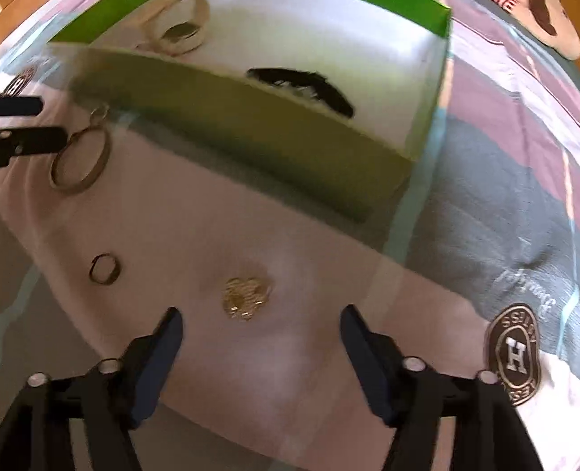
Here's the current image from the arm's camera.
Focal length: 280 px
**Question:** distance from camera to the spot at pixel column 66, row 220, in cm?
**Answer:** That's 14.4 centimetres.

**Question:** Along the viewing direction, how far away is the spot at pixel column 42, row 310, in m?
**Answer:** The spot at pixel column 42, row 310 sits about 0.125 metres away.

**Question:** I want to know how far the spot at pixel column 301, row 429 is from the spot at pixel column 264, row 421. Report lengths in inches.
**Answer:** 0.8 inches or so.

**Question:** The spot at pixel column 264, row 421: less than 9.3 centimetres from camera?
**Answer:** no

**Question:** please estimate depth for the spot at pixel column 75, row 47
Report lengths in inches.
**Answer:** Estimated at 4.2 inches.

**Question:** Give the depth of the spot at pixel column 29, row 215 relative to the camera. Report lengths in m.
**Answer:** I'd estimate 0.142 metres.

